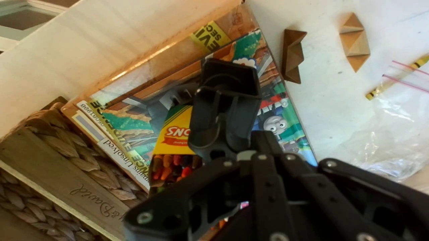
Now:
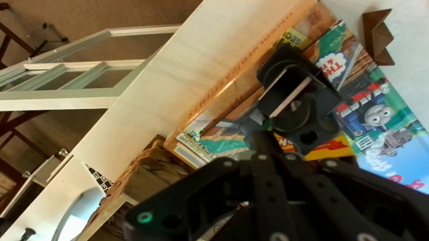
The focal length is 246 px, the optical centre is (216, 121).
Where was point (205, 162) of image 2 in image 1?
[107, 136]
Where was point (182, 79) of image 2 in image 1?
[99, 43]
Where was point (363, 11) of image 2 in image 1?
[285, 27]
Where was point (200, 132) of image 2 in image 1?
[106, 104]
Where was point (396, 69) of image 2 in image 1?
[303, 88]
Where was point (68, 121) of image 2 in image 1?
out of view
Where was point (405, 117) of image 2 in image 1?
[296, 132]
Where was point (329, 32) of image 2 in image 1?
[246, 37]
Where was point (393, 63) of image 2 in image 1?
[299, 82]
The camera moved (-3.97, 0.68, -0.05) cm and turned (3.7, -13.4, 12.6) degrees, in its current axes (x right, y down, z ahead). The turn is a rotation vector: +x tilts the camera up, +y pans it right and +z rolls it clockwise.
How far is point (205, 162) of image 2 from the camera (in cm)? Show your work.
Same point in image 1: (107, 136)
Lens distortion: small
With the camera's turn undone = (107, 136) rotated by (-3.7, 13.4, -12.6) degrees = (176, 166)
Parallax in x = 176 - 205 = -29 px
Pixels from centre = 176 - 216 = -40 px
Depth = (focal length × move right - pixels from centre × move ahead) / parallax = (246 × (-3.97) - (-40) × (-0.05)) / (-29) = (-976.62 - 2) / (-29) = -978.62 / (-29) = 33.7 cm
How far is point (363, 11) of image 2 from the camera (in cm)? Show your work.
Same point in image 1: (285, 27)
Lens distortion: small
With the camera's turn undone = (285, 27) rotated by (-3.7, 13.4, -12.6) degrees = (326, 17)
Parallax in x = 326 - 363 = -37 px
Pixels from centre = 326 - 216 = 110 px
Depth = (focal length × move right - pixels from centre × move ahead) / parallax = (246 × (-3.97) - 110 × (-0.05)) / (-37) = (-976.62 - (-5.5)) / (-37) = -971.12 / (-37) = 26.2 cm
